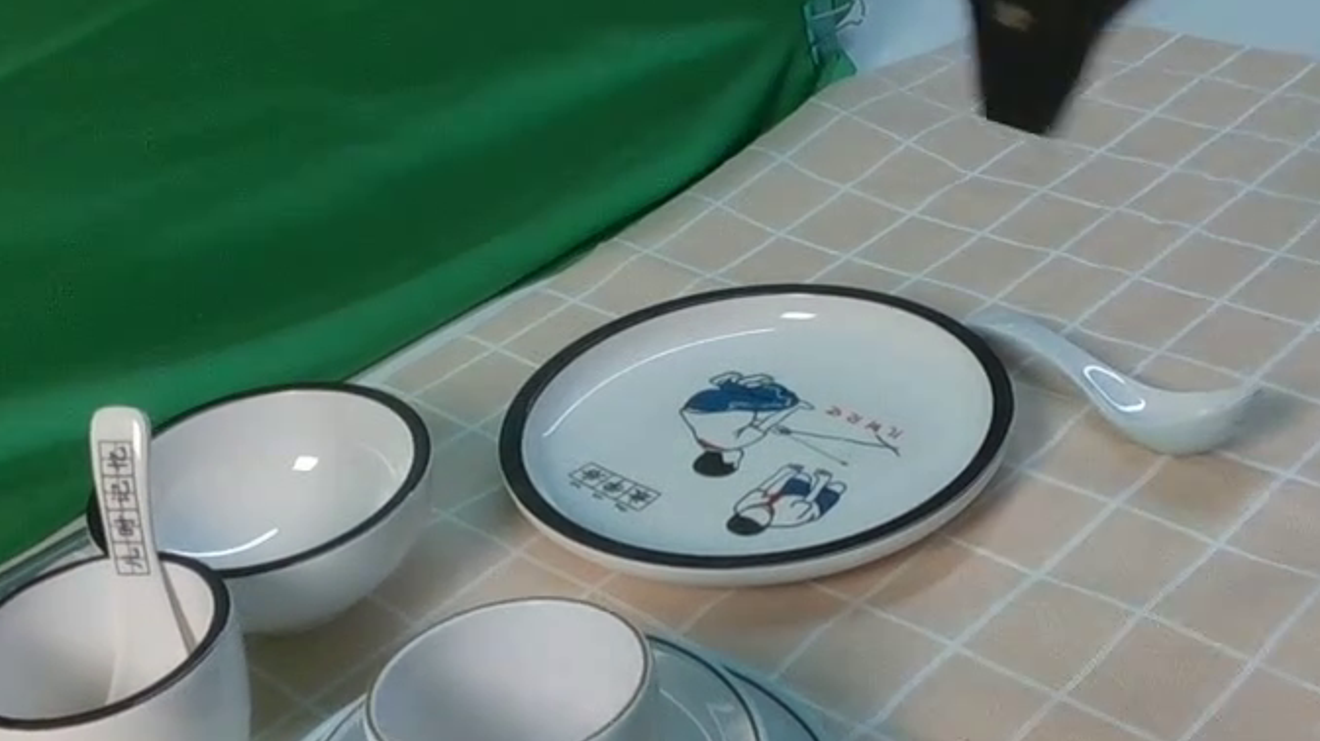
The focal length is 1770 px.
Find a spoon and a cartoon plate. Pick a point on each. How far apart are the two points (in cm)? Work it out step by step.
Spoon: pixel (1175, 424), depth ≈ 63.9 cm
Cartoon plate: pixel (758, 434), depth ≈ 67.1 cm
Gap across the image ≈ 15.0 cm
Depth gap = 67.1 - 63.9 = 3.2 cm
Distance = sqrt(gap across the image^2 + depth gap^2) = sqrt(15.0^2 + 3.2^2) = 15.3 cm
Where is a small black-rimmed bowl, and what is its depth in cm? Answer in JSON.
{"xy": [295, 463], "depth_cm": 62.8}
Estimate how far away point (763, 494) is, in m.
0.64
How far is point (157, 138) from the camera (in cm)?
66.2
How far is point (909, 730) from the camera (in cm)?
54.0
